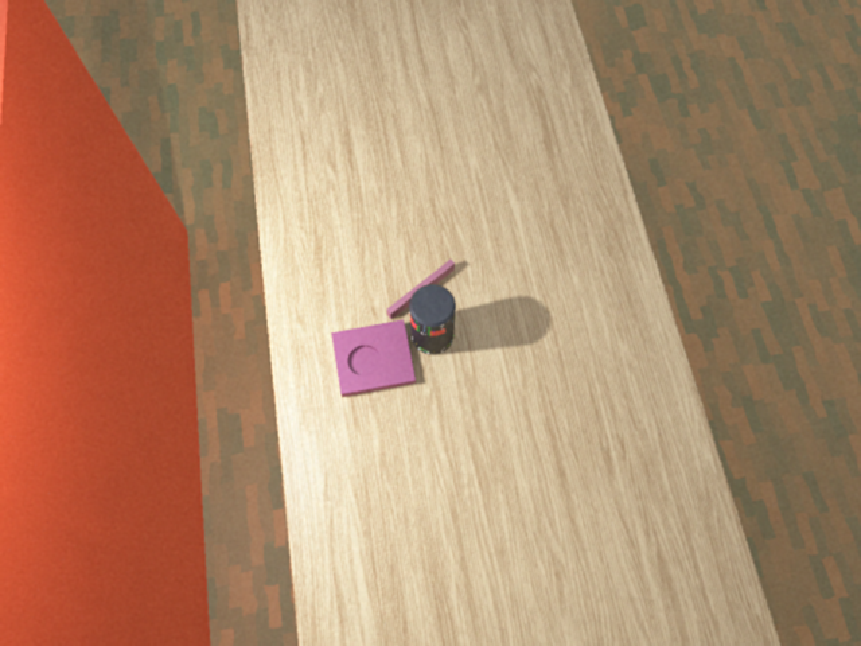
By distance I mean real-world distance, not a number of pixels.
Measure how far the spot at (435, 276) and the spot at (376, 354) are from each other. 16 cm
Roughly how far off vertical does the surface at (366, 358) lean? 90°
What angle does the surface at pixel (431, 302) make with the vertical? 90°
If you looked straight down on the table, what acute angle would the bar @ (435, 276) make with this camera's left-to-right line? 41°
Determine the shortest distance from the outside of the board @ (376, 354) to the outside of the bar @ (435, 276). 1 cm
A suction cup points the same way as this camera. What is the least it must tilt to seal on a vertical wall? 68°
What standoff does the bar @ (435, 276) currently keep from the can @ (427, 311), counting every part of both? 3 cm
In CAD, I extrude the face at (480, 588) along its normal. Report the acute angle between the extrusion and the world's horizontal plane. 90°
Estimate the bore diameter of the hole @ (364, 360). 5 cm
